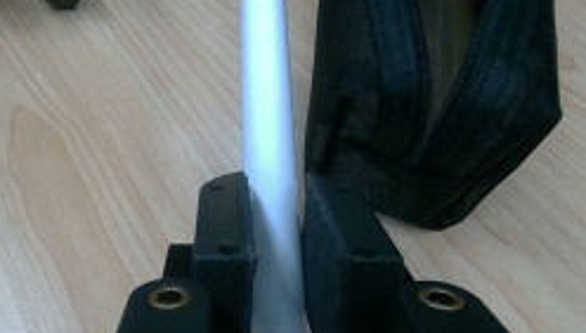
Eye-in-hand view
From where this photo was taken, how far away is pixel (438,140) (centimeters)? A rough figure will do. Roughly 15 centimeters.
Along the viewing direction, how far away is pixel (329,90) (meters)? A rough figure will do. Maybe 0.15 meters.
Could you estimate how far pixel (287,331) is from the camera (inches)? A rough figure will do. I'd say 4 inches.
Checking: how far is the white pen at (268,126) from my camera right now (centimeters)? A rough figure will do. Depth: 11 centimeters.
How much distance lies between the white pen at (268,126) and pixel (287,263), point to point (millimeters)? Straight line: 32 millimeters.
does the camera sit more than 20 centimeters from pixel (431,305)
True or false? False.
